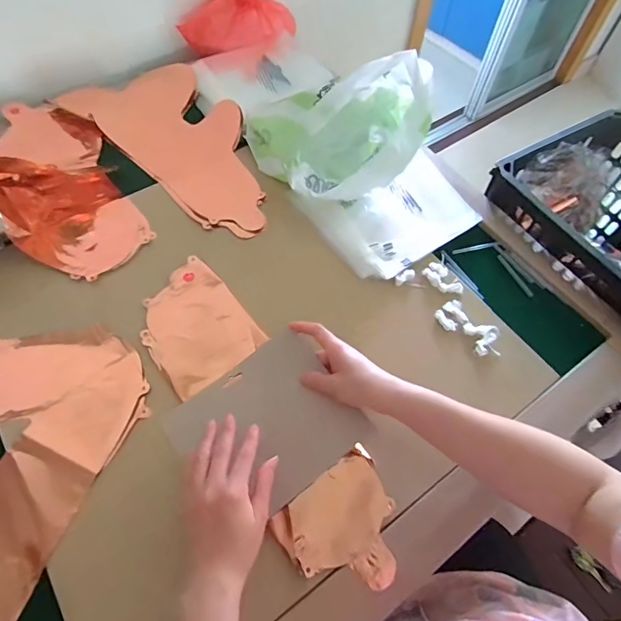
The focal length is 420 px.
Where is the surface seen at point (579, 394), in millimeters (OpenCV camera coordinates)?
(381, 119, 592)

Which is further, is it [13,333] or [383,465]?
[13,333]

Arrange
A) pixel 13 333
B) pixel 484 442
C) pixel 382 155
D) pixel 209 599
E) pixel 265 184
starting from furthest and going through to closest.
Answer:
1. pixel 265 184
2. pixel 382 155
3. pixel 13 333
4. pixel 484 442
5. pixel 209 599

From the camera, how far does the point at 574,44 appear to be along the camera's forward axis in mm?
2150

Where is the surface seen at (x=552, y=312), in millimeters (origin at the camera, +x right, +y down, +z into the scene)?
(342, 3, 593)

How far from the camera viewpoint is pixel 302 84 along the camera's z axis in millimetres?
795

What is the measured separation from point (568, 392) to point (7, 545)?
69.8 cm

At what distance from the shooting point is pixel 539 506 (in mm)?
399

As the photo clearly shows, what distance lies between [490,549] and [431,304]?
1.232ft

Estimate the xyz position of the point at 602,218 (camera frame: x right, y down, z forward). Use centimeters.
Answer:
(58.7, -18.5, 84.0)

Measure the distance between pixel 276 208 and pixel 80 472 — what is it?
0.44 metres

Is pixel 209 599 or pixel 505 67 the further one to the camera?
pixel 505 67

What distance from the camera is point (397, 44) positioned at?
123.9 cm

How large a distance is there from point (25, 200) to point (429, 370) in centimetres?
64.6

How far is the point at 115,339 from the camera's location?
539mm

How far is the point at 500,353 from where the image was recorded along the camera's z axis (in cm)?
54.7

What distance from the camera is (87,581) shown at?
0.40 m

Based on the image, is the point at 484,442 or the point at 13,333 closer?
the point at 484,442

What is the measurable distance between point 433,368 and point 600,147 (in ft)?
1.92

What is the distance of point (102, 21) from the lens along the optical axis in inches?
30.67

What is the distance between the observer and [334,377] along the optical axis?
47.1cm

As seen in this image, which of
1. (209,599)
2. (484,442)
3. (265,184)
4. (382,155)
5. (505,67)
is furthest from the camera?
(505,67)

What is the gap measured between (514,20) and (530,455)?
6.865 feet
